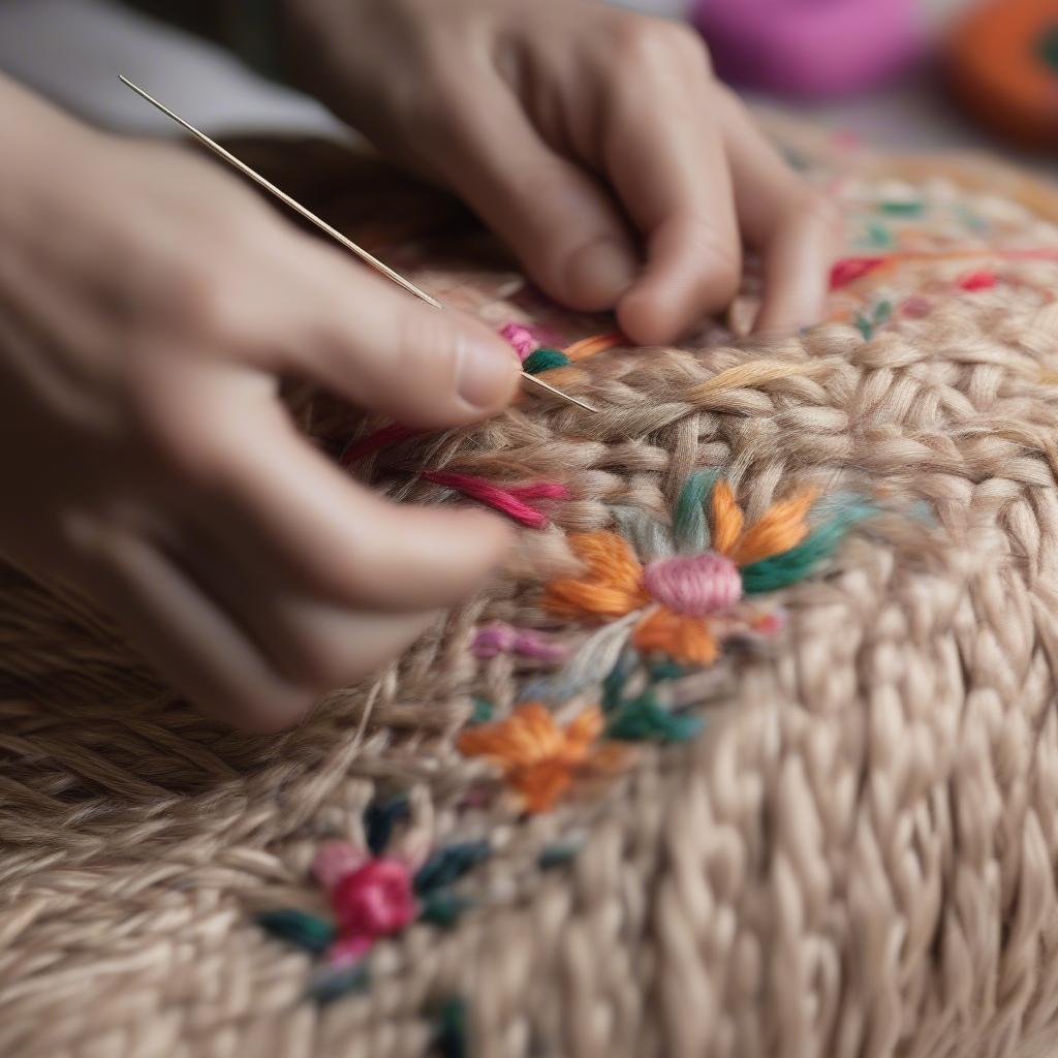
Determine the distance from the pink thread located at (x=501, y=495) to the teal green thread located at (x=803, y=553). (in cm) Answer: 6.1cm.
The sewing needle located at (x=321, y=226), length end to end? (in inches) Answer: 4.6in.
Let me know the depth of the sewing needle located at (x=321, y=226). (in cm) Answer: 40.8cm.
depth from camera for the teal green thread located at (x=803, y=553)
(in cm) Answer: 37.7cm.
